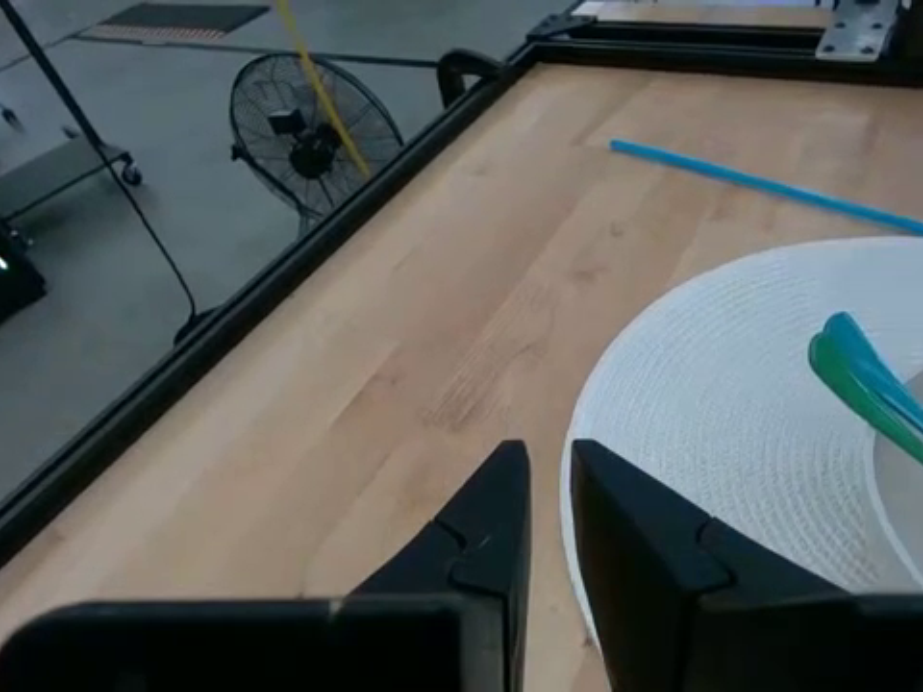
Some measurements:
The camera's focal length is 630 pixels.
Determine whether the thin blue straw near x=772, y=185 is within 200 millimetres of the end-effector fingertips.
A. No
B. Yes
A.

